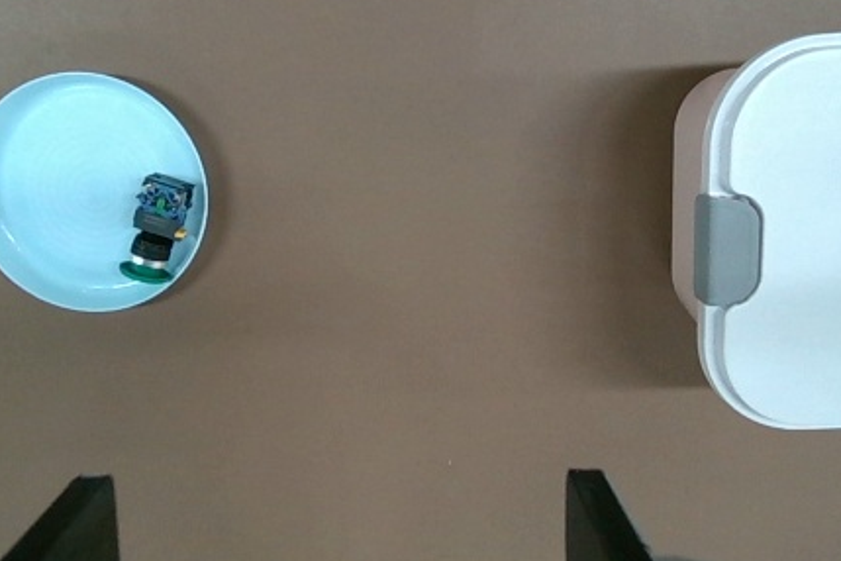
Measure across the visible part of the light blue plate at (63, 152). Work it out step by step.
Real span ≈ 18.4 cm
Opposite edges: (86, 73), (86, 310)
Span in the image = 310 − 73 = 237 px
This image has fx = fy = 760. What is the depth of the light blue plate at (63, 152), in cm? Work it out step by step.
Distance from the camera = focal length × real span / span in the image = 760 × 18.4 / 237 = 59.0 cm
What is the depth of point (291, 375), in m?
0.618
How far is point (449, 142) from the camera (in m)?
0.580
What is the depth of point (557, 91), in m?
0.571
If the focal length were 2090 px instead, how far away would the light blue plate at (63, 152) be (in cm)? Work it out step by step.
Distance from the camera = focal length × real span / span in the image = 2090 × 18.4 / 237 = 162.3 cm
